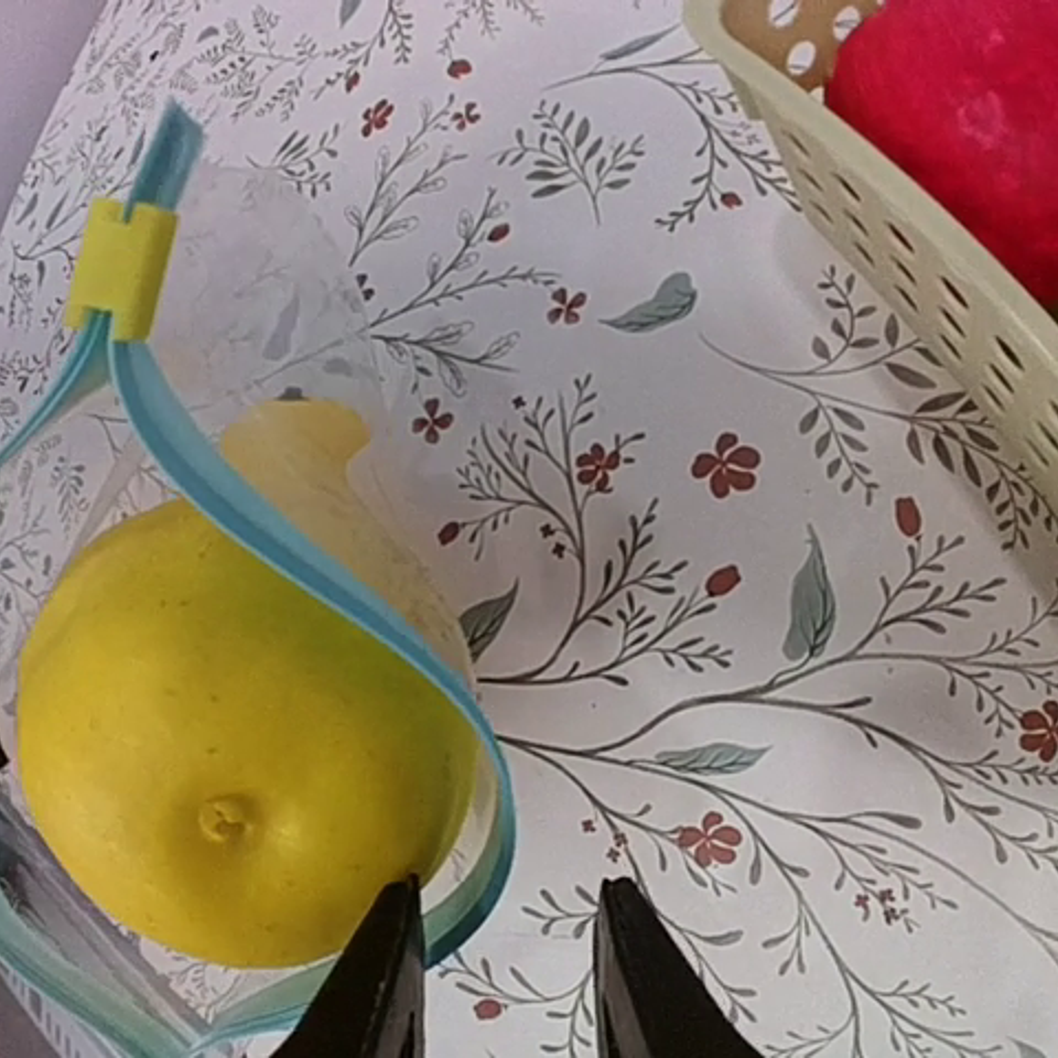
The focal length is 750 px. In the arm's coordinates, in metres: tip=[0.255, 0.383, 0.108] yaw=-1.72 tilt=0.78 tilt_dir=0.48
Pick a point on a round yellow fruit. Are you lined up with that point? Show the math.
Round yellow fruit: pixel (236, 765)
Spot straight below the gripper: (507, 910)
Error right in the picture ≈ -0.022 m
Error up in the picture ≈ 0.022 m
Picture right, in the arm's axes = (cos(yaw), sin(yaw)) = (cos(-1.72), sin(-1.72)) = (-0.149, -0.989)
Picture up, in the arm's axes = (-sin(yaw), cos(yaw)) = (0.989, -0.149)
Move = error right * picture right + error up * picture up = -0.022 * (-0.149, -0.989) + 0.022 * (0.989, -0.149) = (0.025, 0.018) m
New position = tip + move = (0.255, 0.383) + (0.025, 0.018) = (0.280, 0.401) m
Distance to move = sqrt(0.025^2 + 0.018^2) = 0.031 m
Lined up (within 0.02 m)? 0.031 >= 0.02, so no
